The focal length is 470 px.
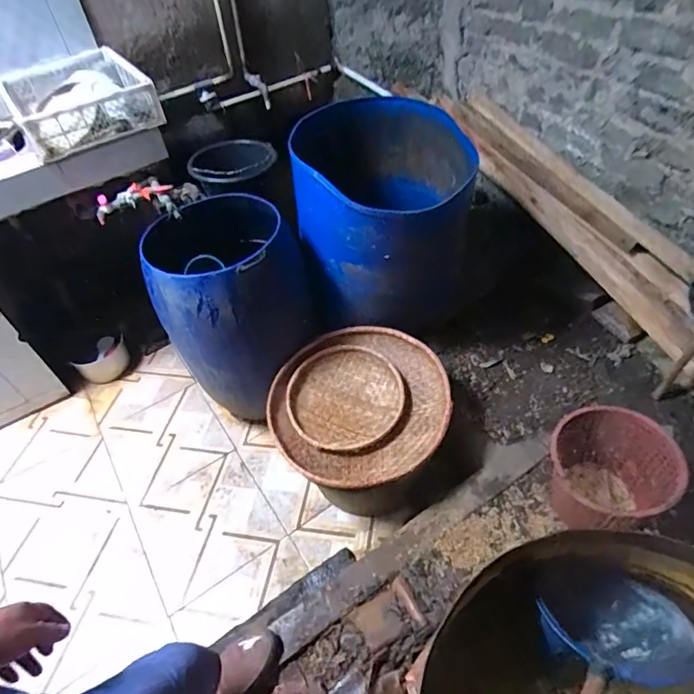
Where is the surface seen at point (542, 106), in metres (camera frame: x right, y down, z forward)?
(0.683, -0.842, 1.650)

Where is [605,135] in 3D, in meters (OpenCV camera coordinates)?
(0.831, -0.681, 1.521)

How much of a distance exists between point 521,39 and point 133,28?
143.7cm

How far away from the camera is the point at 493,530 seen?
1.321 m

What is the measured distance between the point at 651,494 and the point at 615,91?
116.5cm

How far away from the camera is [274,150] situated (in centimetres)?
154.6

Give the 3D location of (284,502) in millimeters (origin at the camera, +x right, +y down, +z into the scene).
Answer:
(-213, 528, 1601)

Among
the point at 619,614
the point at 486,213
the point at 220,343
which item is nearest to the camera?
the point at 619,614

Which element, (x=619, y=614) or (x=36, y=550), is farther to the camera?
(x=36, y=550)

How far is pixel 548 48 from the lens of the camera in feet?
5.153

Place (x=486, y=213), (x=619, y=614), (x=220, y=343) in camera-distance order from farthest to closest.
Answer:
(x=486, y=213), (x=220, y=343), (x=619, y=614)

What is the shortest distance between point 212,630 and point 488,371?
1.192 meters

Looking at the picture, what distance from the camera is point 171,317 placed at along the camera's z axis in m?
1.367

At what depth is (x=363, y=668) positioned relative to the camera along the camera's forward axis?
3.698ft

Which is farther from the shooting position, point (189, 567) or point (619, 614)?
point (189, 567)

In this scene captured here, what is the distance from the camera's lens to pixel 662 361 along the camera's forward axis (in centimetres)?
159.9

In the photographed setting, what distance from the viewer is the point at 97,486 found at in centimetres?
171.1

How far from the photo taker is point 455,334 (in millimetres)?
1850

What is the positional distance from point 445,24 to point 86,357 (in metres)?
2.004

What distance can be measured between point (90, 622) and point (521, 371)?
5.124 feet

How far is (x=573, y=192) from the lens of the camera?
1.674 m

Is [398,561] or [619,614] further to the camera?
[398,561]

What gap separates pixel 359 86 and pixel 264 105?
1.742 feet
